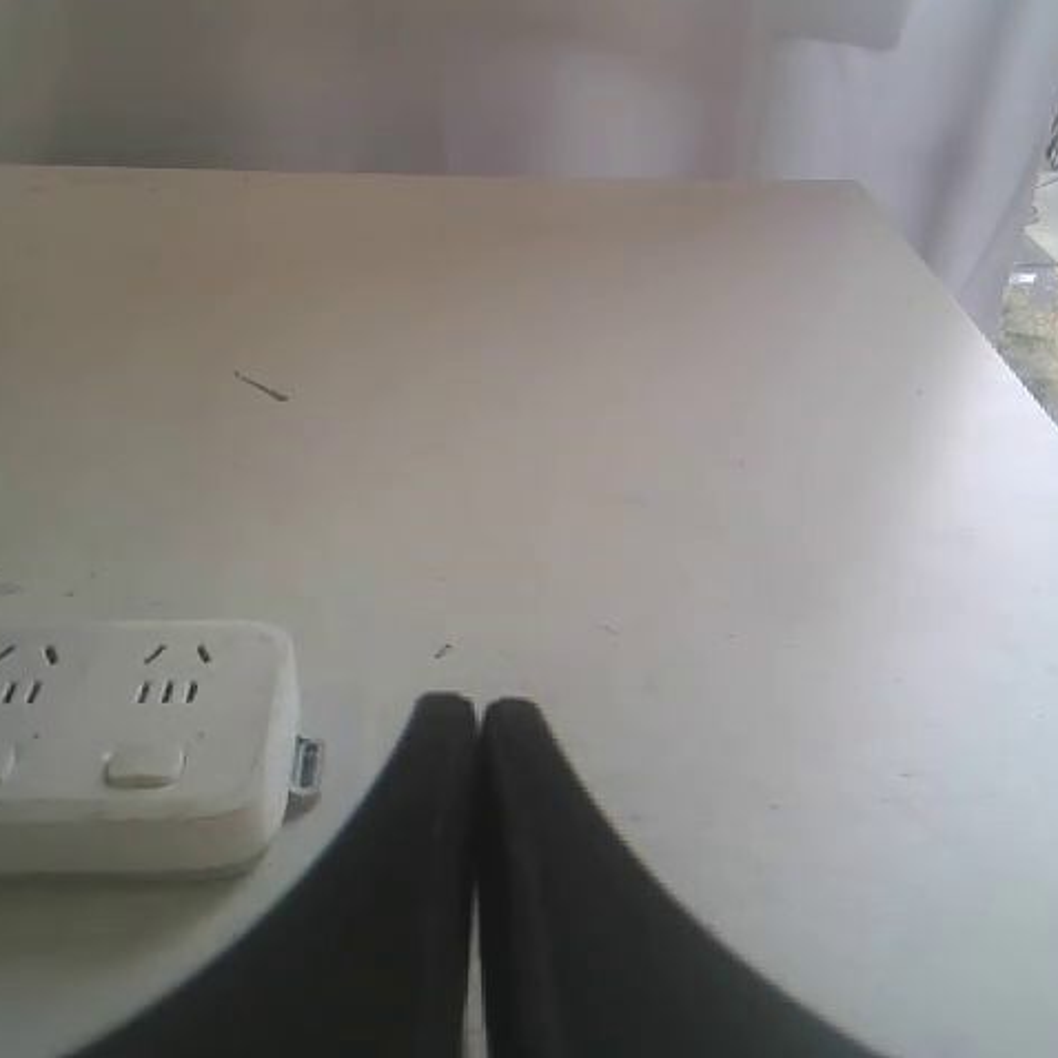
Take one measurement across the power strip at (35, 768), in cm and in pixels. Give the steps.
Physical size ≈ 5.9 cm
Endpoints: (34, 627), (36, 873)
Apparent size = sqrt((36 - 34)^2 + (873 - 627)^2) = 246 px
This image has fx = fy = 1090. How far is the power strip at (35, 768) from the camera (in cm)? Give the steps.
Distance = focal length * physical size / apparent size = 1090 * 5.9 / 246 = 26.1 cm
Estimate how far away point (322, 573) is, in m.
0.356
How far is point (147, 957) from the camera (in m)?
0.247
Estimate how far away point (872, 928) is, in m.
0.258
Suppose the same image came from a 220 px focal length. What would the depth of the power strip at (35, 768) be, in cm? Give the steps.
Distance = focal length * physical size / apparent size = 220 * 5.9 / 246 = 5.3 cm
